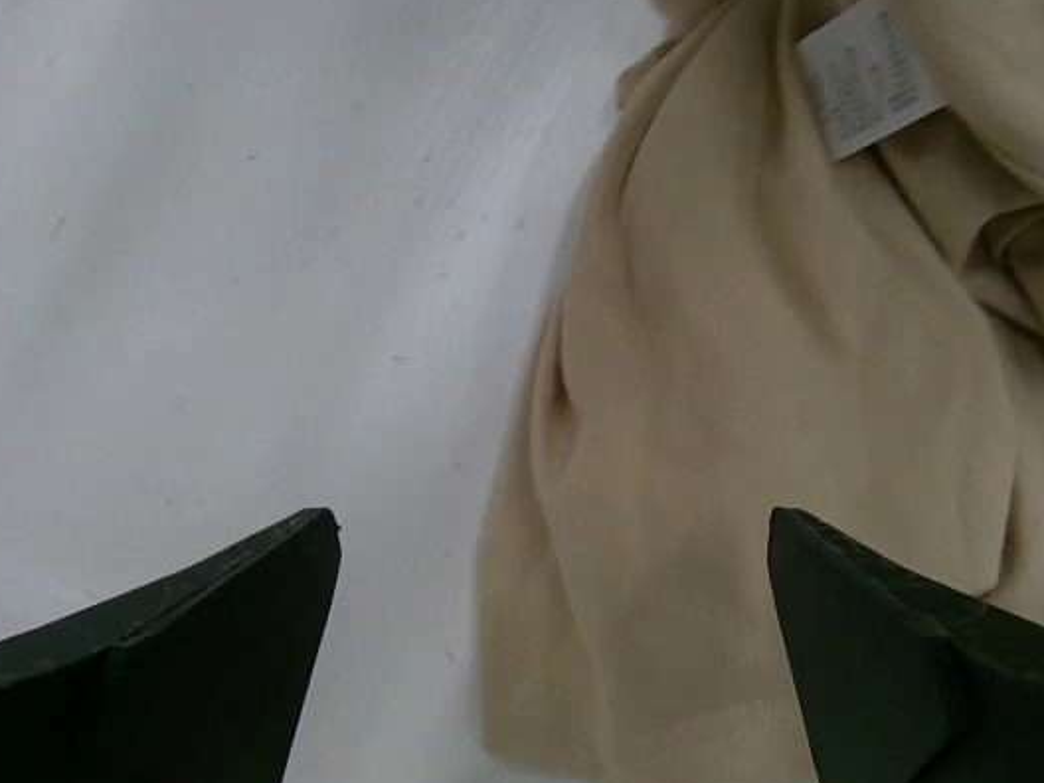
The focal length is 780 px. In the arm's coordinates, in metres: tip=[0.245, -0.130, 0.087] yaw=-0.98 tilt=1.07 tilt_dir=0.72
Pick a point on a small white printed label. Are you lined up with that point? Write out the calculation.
Small white printed label: at (872, 86)
Spot straight below the gripper: (600, 536)
Error right in the picture ≈ 0.070 m
Error up in the picture ≈ 0.101 m
Picture right, in the arm's axes = (cos(yaw), sin(yaw)) = (cos(-0.98), sin(-0.98)) = (0.557, -0.830)
Picture up, in the arm's axes = (-sin(yaw), cos(yaw)) = (0.830, 0.557)
Move = error right × picture right + error up × picture up = 0.070 × (0.557, -0.830) + 0.101 × (0.830, 0.557) = (0.123, -0.002) m
Goal = tip + move = (0.245, -0.130) + (0.123, -0.002) = (0.368, -0.132) m
Distance to move = √(0.123² + (-0.002)²) = 0.123 m
Lined up (within 0.02 m)? 0.123 ≥ 0.02, so no
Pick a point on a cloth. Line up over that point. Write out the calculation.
Cloth: at (930, 341)
Spot straight below the gripper: (600, 536)
Error right in the picture ≈ 0.082 m
Error up in the picture ≈ 0.045 m
Picture right, in the arm's axes = (cos(yaw), sin(yaw)) = (cos(-0.98), sin(-0.98)) = (0.557, -0.830)
Picture up, in the arm's axes = (-sin(yaw), cos(yaw)) = (0.830, 0.557)
Move = error right × picture right + error up × picture up = 0.082 × (0.557, -0.830) + 0.045 × (0.830, 0.557) = (0.083, -0.043) m
Goal = tip + move = (0.245, -0.130) + (0.083, -0.043) = (0.328, -0.173) m
Distance to move = √(0.083² + (-0.043)²) = 0.093 m
Lined up to begin with (within 0.02 m)? 0.093 ≥ 0.02, so no
